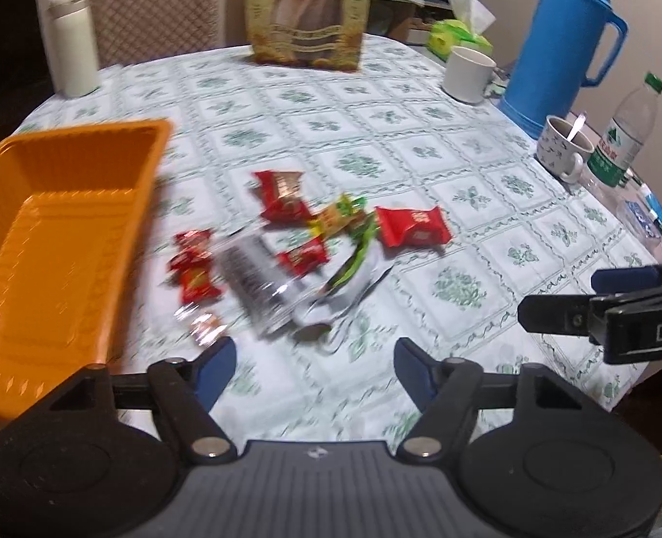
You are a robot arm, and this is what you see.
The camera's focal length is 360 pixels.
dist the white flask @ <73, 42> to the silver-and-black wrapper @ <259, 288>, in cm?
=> 49.8 cm
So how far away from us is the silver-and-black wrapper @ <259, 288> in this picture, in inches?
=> 9.9 in
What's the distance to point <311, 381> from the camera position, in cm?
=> 23.4 cm
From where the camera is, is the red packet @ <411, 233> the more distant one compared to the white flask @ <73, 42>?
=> Nope
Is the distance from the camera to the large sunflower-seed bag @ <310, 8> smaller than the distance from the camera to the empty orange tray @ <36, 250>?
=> Nope
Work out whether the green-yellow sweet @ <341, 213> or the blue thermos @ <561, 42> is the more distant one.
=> The blue thermos
